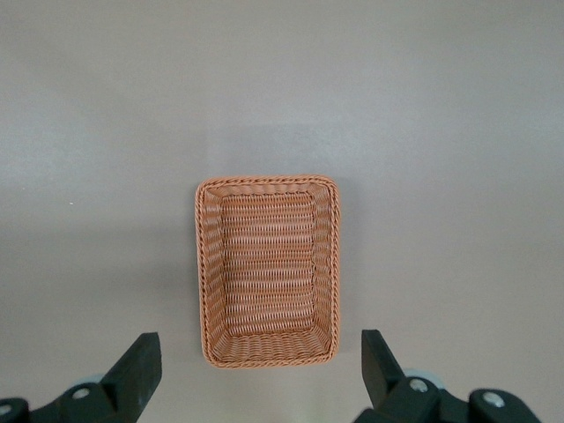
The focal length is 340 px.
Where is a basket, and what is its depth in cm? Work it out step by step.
Location: (267, 229)
Edge pixels: (266, 176), (271, 366)
Span in pixels = sqrt((271 - 266)**2 + (366 - 176)**2) = 190 px
True span ~ 34.4 cm
Distance = focal length * true span / span in pixels = 340 * 34.4 / 190 = 61.6 cm
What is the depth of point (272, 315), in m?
0.663
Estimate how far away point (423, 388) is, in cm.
10.2
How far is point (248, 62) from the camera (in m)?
0.600
